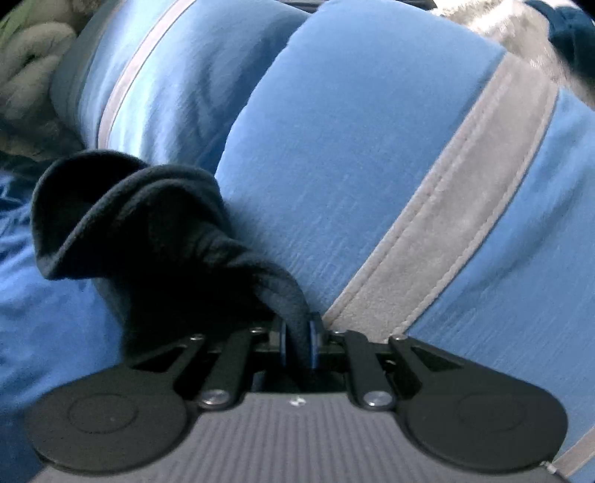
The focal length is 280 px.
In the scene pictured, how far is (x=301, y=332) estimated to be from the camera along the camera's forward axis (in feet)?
0.394

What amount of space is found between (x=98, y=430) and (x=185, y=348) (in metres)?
0.044

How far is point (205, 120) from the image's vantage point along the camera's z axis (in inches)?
8.79

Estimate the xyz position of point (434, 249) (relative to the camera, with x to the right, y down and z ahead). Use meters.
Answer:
(0.076, -0.003, 0.139)

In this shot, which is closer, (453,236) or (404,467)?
(404,467)

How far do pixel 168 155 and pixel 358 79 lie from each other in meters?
0.187

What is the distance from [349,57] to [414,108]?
68 mm

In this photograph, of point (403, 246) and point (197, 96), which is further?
point (197, 96)

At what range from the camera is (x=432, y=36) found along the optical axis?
13.3 cm

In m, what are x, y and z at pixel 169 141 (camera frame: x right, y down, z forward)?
(-0.126, -0.111, 0.235)

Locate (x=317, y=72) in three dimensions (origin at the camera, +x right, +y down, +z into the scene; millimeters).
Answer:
(15, -138, 177)

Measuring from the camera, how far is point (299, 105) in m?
0.185

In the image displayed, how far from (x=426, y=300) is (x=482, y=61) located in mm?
163

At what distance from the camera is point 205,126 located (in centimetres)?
22.5

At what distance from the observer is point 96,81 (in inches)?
11.44

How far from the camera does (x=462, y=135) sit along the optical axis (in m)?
0.126

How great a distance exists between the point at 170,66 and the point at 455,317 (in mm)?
346

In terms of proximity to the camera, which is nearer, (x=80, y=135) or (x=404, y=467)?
(x=404, y=467)

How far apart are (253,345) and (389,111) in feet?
0.497

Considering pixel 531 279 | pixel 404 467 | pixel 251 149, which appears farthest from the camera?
pixel 251 149

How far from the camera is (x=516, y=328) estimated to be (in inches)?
4.48

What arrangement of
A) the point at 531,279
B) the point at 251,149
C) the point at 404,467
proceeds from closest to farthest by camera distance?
1. the point at 404,467
2. the point at 531,279
3. the point at 251,149

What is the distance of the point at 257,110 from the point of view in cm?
20.7
